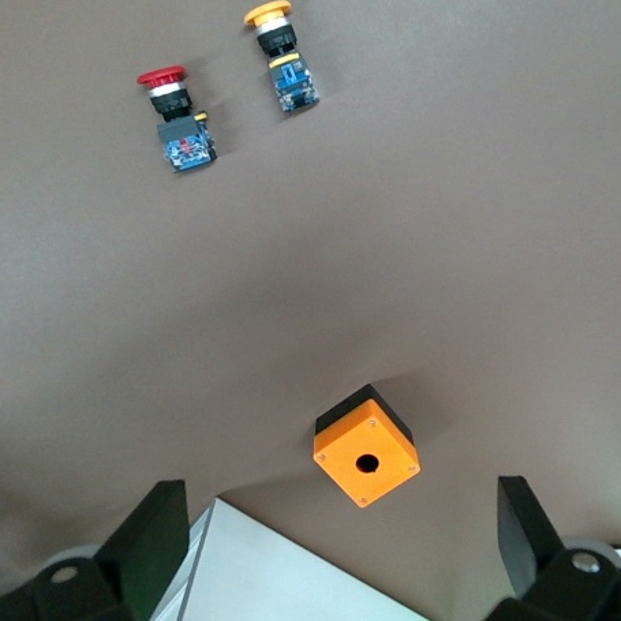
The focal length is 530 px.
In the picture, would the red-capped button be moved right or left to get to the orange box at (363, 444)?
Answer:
right
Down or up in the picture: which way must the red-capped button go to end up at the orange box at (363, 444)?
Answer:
down
